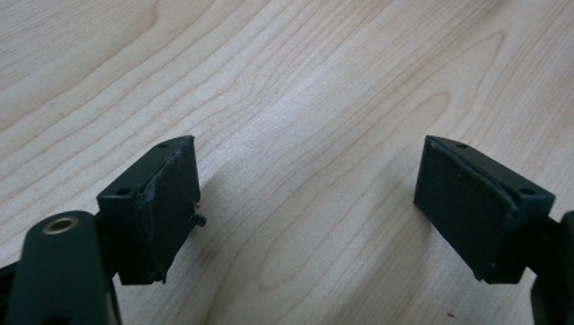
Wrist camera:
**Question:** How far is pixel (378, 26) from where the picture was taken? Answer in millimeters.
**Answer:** 136

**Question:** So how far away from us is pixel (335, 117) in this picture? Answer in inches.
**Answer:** 4.5

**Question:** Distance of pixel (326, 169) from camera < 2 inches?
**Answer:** No.

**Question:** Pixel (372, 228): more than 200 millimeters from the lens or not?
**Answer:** No.

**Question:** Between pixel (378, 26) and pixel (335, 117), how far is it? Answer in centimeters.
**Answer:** 5.6

